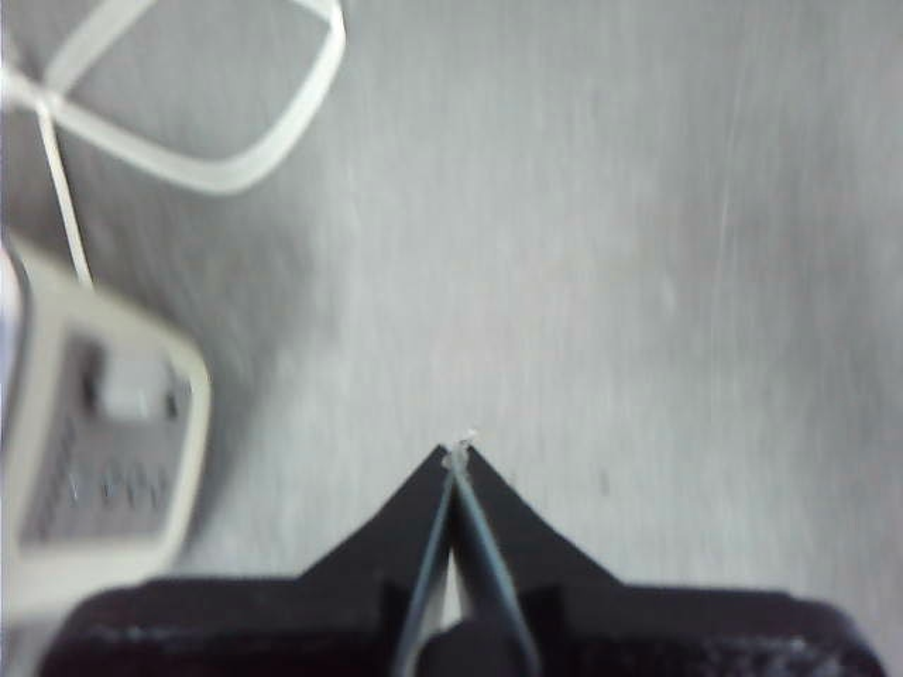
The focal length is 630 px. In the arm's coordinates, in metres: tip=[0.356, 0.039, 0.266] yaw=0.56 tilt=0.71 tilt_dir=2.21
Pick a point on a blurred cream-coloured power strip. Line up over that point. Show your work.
Blurred cream-coloured power strip: at (100, 453)
Spot straight below the gripper: (486, 522)
Gap right in the image: about -0.161 m
Gap up in the image: about 0.022 m
Image right, in the arm's axes = (cos(yaw), sin(yaw)) = (cos(0.56), sin(0.56)) = (0.847, 0.531)
Image up, in the arm's axes = (-sin(yaw), cos(yaw)) = (-0.531, 0.847)
Move = gap right * image right + gap up * image up = -0.161 * (0.847, 0.531) + 0.022 * (-0.531, 0.847) = (-0.148, -0.067) m
Target = tip + move = (0.356, 0.039) + (-0.148, -0.067) = (0.208, -0.028) m
Distance to move = sqrt((-0.148)^2 + (-0.067)^2) = 0.162 m
Lined up already (within 0.02 m)? 0.162 >= 0.02, so no
